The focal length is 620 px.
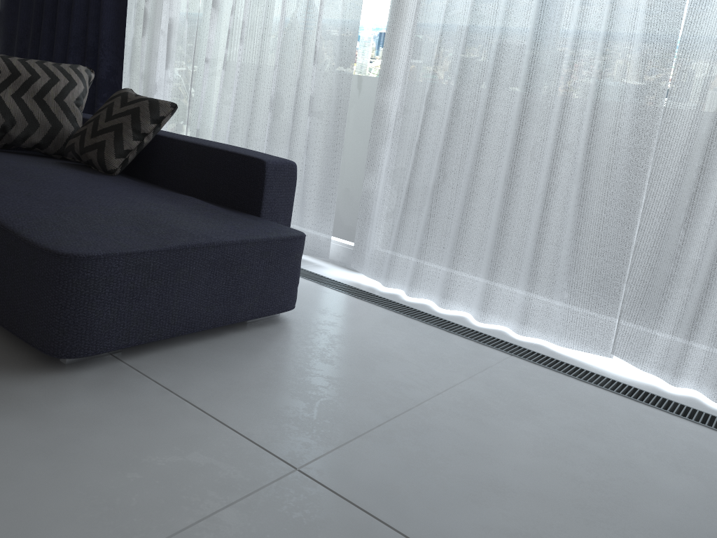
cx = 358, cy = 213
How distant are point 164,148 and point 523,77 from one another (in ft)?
4.68

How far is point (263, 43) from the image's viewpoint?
3046 millimetres

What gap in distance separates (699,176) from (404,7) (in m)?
1.29

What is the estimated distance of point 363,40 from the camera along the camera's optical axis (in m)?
2.83

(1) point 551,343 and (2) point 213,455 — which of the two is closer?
(2) point 213,455

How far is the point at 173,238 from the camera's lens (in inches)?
65.6

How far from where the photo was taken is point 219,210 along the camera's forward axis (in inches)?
81.6

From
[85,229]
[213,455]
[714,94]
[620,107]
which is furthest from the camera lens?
[620,107]

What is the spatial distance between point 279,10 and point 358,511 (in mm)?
2488

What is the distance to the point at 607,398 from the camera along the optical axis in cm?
180

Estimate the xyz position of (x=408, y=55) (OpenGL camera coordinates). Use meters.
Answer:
(0.20, 0.62, -2.44)

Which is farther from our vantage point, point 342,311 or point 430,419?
point 342,311

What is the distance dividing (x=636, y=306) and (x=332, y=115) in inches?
59.2

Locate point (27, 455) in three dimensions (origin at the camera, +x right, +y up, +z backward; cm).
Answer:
(-60, -44, -112)

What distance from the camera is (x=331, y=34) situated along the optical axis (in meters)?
2.82

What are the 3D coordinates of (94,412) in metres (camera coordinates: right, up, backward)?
(-0.55, -0.42, -1.30)

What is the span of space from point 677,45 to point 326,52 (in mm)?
1431

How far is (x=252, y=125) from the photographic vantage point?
311 centimetres

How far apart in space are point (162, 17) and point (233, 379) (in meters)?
2.61

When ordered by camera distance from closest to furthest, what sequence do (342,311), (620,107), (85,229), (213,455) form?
(213,455) < (85,229) < (620,107) < (342,311)

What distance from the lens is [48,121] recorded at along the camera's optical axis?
267cm

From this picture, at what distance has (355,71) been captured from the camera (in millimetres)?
2863
